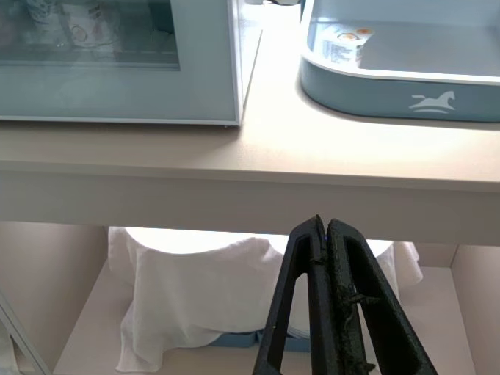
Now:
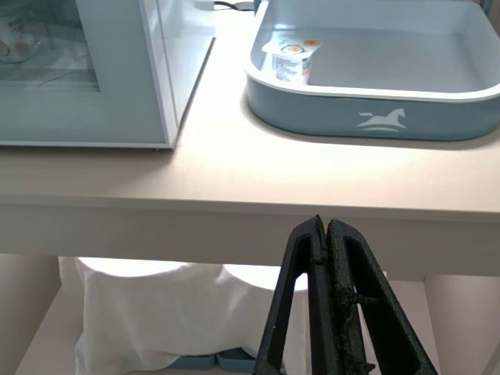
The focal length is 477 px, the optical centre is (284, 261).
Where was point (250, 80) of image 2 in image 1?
[307, 64]
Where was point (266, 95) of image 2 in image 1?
[321, 78]
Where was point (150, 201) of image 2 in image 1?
[221, 172]
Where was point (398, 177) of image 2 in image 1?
[449, 153]
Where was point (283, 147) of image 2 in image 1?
[337, 127]
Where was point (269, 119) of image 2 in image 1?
[322, 101]
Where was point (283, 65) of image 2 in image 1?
[338, 52]
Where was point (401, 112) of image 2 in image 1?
[452, 95]
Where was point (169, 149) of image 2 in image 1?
[237, 126]
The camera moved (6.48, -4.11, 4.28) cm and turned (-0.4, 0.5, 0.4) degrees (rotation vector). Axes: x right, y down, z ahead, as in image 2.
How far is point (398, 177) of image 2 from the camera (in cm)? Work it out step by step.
In image 1: (449, 153)
Lens distortion: small
Corrected for the turn = (449, 153) rotated by (0.4, -0.5, -0.4) degrees = (444, 149)
Parallax in x = 444 - 398 = 46 px
Pixels from centre = 444 - 284 = 160 px
Depth = (focal length · move right - pixels from centre · move ahead) / parallax = (477 · 6.48 - 160 · 4.28) / 46 = (3090.96 - 684.8) / 46 = 2406.16 / 46 = 52.3 cm
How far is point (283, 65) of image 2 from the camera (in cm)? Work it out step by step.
In image 1: (338, 52)
Lens distortion: small
Corrected for the turn = (338, 52) rotated by (0.4, -0.5, -0.4) degrees = (332, 48)
Parallax in x = 332 - 283 = 49 px
Pixels from centre = 332 - 284 = 48 px
Depth = (focal length · move right - pixels from centre · move ahead) / parallax = (477 · 6.48 - 48 · 4.28) / 49 = (3090.96 - 205.44) / 49 = 2885.52 / 49 = 58.9 cm
